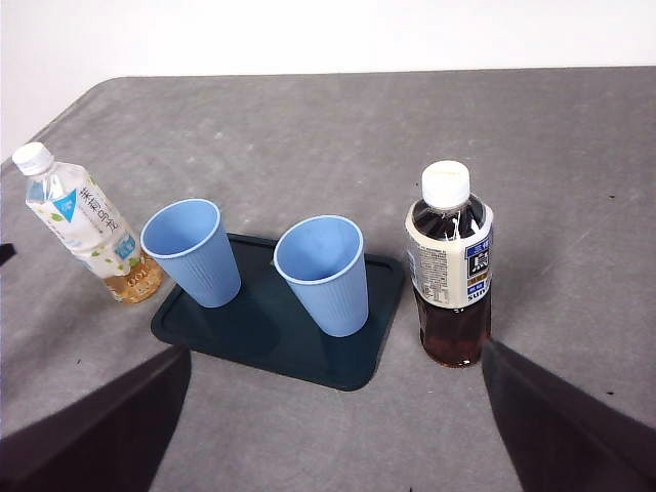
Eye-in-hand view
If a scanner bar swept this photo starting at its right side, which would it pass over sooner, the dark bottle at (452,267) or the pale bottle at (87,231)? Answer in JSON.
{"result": "the dark bottle"}
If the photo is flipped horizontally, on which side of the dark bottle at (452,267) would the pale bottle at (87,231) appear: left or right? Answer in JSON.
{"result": "right"}
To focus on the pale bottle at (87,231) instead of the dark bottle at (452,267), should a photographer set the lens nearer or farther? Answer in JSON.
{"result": "farther"}
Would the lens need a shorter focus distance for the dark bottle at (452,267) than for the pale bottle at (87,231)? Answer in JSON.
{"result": "yes"}
